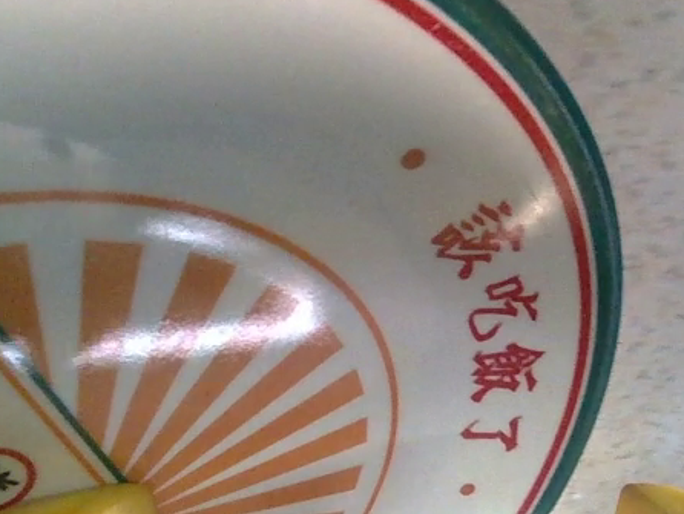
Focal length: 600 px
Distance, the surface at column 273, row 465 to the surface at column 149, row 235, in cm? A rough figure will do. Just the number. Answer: 5
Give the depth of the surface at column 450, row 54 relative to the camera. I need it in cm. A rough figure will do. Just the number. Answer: 8
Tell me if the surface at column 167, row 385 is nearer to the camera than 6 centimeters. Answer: No.
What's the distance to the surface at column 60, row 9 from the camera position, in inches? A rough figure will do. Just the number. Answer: 2
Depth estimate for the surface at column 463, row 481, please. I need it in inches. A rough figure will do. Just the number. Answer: 4
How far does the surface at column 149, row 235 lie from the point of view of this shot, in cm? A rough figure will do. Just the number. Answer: 7
